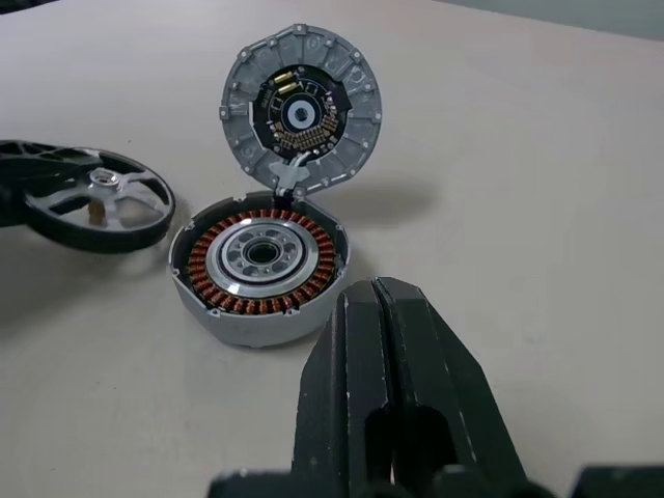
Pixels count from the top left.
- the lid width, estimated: 89mm.
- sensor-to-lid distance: 231mm.
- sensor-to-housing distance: 211mm.
